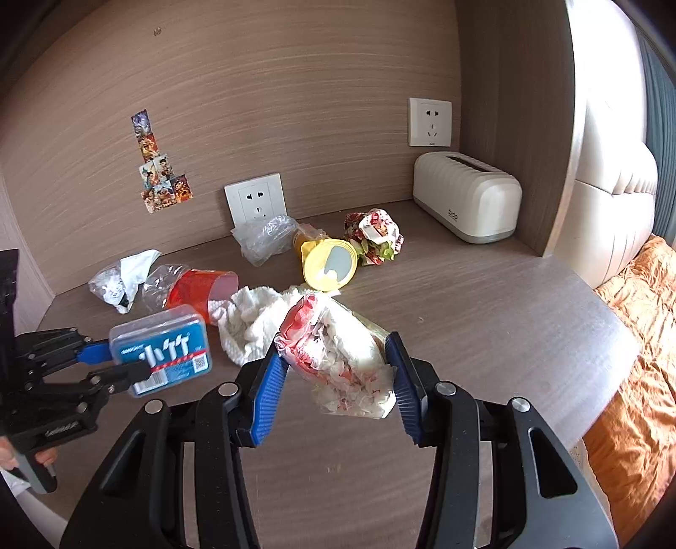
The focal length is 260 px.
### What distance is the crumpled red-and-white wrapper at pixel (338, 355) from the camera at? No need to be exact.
Around 4 in.

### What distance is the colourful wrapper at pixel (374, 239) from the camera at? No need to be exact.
Around 10 in.

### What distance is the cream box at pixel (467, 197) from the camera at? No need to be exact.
Around 11 in.

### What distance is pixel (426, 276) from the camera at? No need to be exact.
Around 11 in.

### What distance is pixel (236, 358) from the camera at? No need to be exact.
Around 8 in.

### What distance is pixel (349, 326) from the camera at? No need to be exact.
Around 4 in.

